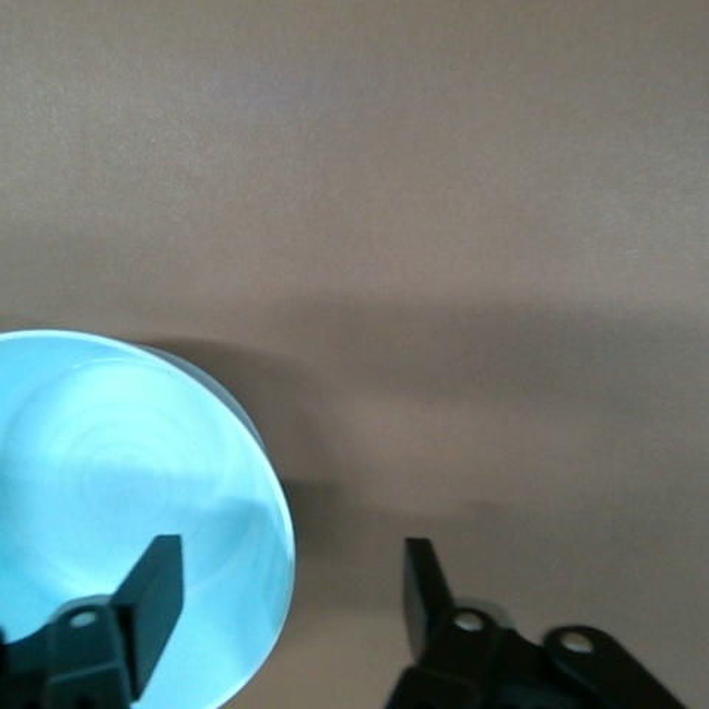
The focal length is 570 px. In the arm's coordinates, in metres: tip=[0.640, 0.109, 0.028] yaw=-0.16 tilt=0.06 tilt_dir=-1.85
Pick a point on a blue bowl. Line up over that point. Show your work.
Blue bowl: pixel (27, 461)
Going straight down, the gripper lands at: (297, 564)
Error right in the image ≈ -0.090 m
Error up in the image ≈ 0.022 m
Image right, in the arm's axes = (cos(yaw), sin(yaw)) = (cos(-0.16), sin(-0.16)) = (0.987, -0.159)
Image up, in the arm's axes = (-sin(yaw), cos(yaw)) = (0.159, 0.987)
Move = error right * image right + error up * image up = -0.090 * (0.987, -0.159) + 0.022 * (0.159, 0.987) = (-0.085, 0.036) m
Target = tip + move = (0.640, 0.109) + (-0.085, 0.036) = (0.555, 0.145) m
Length of the move = sqrt((-0.085)^2 + 0.036^2) = 0.092 m
Already lined up (within 0.02 m)? 0.092 >= 0.02, so no
